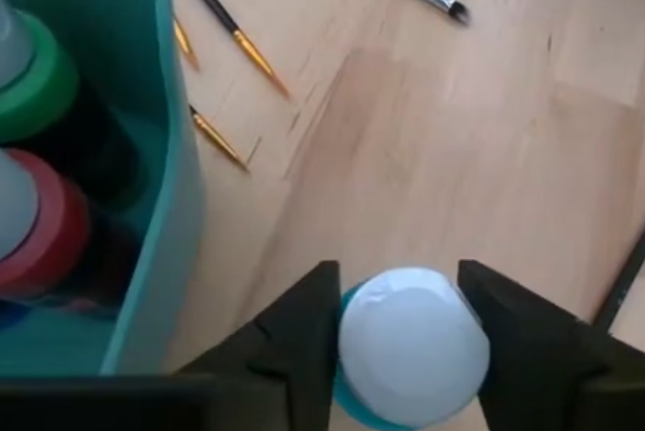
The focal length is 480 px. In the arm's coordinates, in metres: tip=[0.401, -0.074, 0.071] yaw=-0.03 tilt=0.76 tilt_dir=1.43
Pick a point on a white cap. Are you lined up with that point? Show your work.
White cap: at (414, 341)
Going straight down, the gripper lands at: (401, 286)
Offset right in the image ≈ -0.003 m
Offset up in the image ≈ -0.015 m
Image right, in the arm's axes = (cos(yaw), sin(yaw)) = (cos(-0.03), sin(-0.03)) = (1.000, -0.030)
Image up, in the arm's axes = (-sin(yaw), cos(yaw)) = (0.030, 1.000)
Move = offset right × image right + offset up × image up = -0.003 × (1.000, -0.030) + (-0.015) × (0.030, 1.000) = (-0.003, -0.015) m
Goal = tip + move = (0.401, -0.074) + (-0.003, -0.015) = (0.398, -0.089) m
Distance to move = √((-0.003)² + (-0.015)²) = 0.015 m
Lined up (within 0.02 m)? 0.015 < 0.02, so yes
